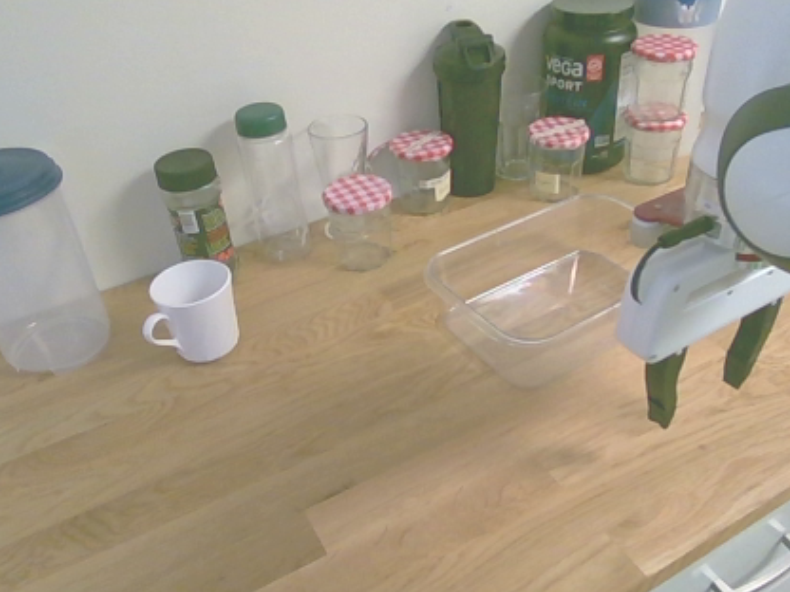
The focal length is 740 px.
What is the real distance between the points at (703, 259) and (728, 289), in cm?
4.8
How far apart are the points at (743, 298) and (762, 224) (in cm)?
19.4
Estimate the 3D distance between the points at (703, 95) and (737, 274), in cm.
13.2
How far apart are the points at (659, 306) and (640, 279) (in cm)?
2.2
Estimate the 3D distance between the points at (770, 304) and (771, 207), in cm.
25.7
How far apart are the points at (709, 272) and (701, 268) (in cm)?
1.0
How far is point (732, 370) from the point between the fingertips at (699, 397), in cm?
4.1
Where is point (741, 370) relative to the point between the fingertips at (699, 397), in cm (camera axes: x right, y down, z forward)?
3.7, -2.2, 0.4
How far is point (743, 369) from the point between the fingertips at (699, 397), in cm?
4.5
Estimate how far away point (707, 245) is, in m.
0.508
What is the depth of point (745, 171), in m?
0.368
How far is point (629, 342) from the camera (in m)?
0.526
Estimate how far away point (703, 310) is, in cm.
52.5
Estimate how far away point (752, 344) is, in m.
0.611
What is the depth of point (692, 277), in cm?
49.7
